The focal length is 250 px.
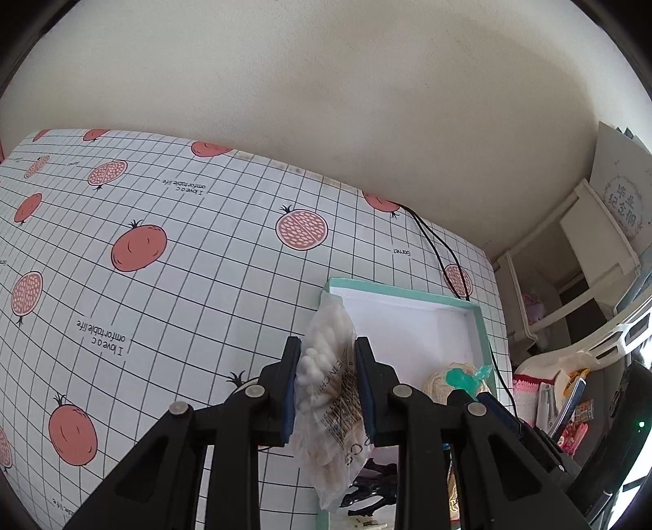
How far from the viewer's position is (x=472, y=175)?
1.227 feet

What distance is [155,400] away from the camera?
0.160 meters

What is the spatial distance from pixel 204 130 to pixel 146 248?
11.29 inches

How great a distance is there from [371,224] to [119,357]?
353mm

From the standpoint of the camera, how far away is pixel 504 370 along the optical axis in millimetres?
307

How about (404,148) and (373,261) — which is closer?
(373,261)

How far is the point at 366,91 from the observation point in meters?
0.297

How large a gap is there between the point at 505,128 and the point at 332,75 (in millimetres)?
296

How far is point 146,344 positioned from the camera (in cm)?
17.9

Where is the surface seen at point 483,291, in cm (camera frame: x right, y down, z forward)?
(27.9, 2.0, 37.7)

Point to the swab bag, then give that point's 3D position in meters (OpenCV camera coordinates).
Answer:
(327, 391), at (0.001, 0.047, 0.099)

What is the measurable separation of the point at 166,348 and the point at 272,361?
0.100m

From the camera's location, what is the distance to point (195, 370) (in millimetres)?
187

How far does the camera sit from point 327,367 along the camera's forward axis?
103 mm

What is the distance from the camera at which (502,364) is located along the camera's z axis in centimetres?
31.0

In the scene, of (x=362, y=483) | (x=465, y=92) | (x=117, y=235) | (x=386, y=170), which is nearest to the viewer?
(x=362, y=483)

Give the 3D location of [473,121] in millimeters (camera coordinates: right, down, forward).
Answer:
(239, -256, 290)

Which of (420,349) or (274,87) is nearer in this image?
(420,349)
